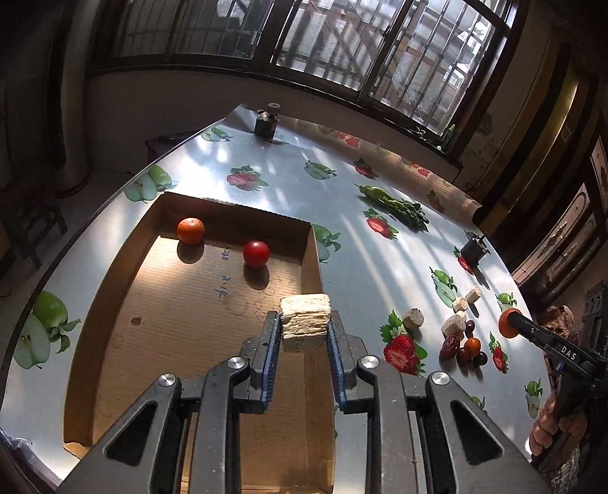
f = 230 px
Can you measure the pale sugarcane chunk near (304,315) to the cardboard box near (113,266)?
1. 18 cm
2. 11 cm
1. 18 cm
Can you measure point (239,379) to the red tomato near (256,253)?
1. 18 cm
2. 11 cm
1. 18 cm
Can you measure point (436,167) to point (377,86)?
1. 132 cm
2. 61 cm
3. 286 cm
4. 620 cm
2. 61 cm
Can you measure point (231,306) to point (439,127)?
1. 74 cm
2. 158 cm
2. 158 cm
Can you measure point (123,334) to point (436,383)?
1. 23 cm
2. 106 cm
3. 50 cm
1. 23 cm
